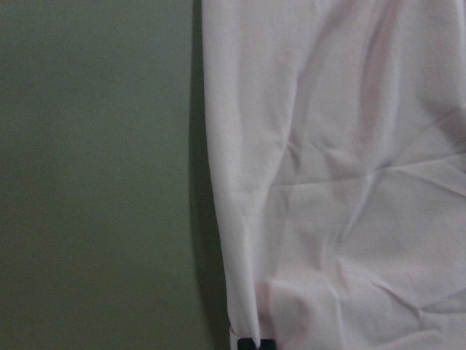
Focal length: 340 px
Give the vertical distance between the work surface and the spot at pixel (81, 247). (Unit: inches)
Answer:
Its height is 0.0 inches.
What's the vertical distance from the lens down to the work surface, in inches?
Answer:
The camera is at 6.8 inches.
